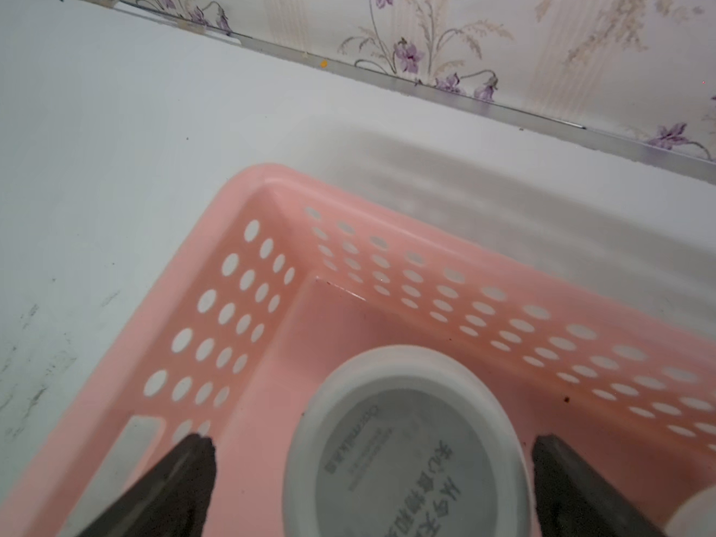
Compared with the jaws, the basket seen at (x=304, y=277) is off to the left.
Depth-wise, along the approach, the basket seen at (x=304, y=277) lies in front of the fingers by 12 centimeters.
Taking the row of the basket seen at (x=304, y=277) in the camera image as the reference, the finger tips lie below it.
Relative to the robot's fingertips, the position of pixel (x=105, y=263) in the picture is higher.
